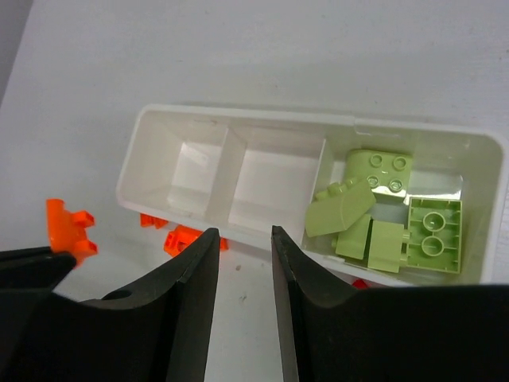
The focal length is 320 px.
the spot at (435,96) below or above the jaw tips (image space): Above
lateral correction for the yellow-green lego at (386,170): Right
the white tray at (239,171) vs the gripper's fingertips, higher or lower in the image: Higher
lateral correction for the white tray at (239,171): 0.010 m left
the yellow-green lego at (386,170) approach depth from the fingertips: 0.076 m
